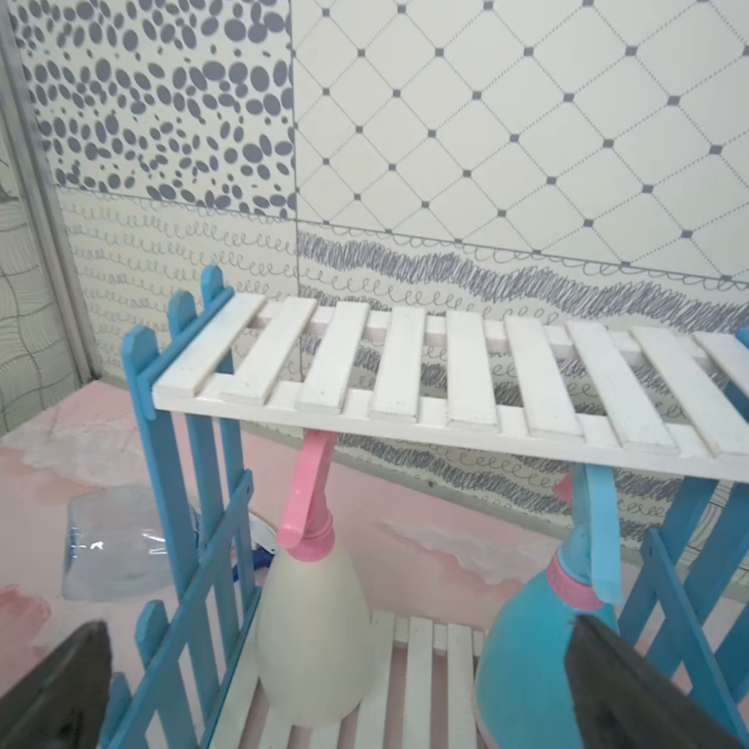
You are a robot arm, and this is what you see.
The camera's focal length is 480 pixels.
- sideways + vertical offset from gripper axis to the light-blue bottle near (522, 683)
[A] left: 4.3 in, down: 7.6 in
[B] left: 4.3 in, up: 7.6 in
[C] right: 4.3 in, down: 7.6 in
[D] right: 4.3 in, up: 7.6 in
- [C] right: 4.3 in, down: 7.6 in
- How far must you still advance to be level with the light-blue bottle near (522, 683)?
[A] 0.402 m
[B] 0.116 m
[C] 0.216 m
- [B] 0.116 m
